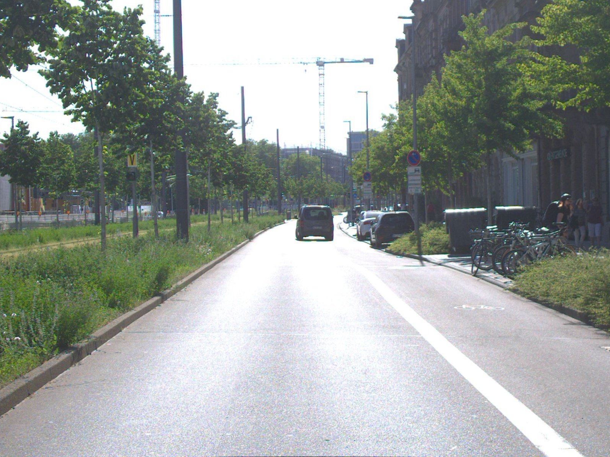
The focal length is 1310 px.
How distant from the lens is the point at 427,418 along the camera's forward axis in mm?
9868

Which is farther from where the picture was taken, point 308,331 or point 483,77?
point 483,77

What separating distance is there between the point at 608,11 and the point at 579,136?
1084 inches

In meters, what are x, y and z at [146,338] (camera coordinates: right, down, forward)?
(-1.90, 1.32, 15.65)

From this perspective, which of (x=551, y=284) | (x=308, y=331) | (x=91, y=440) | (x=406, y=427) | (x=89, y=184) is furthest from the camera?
(x=89, y=184)

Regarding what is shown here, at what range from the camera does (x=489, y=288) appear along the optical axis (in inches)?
1011

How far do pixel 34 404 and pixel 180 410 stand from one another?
1167mm

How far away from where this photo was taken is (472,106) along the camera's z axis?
1687 inches

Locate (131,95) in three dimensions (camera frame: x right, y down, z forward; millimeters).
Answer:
(-3052, -2341, 23004)

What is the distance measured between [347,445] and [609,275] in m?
12.4

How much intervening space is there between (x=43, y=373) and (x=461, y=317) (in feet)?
30.1

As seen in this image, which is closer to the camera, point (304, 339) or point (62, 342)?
point (62, 342)

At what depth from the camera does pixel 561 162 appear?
5761 cm

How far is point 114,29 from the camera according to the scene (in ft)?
78.2

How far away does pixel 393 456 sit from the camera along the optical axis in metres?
8.31

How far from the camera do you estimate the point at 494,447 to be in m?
8.64

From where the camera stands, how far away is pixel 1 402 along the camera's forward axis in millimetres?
9692

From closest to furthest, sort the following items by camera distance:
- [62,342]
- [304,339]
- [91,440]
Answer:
1. [91,440]
2. [62,342]
3. [304,339]

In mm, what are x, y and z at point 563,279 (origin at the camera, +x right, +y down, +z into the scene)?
(4397, 868, 22254)

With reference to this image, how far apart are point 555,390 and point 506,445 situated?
10.1 feet

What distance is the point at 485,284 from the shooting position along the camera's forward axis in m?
27.2

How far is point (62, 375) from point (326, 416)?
2.81m

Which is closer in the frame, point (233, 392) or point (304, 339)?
point (233, 392)
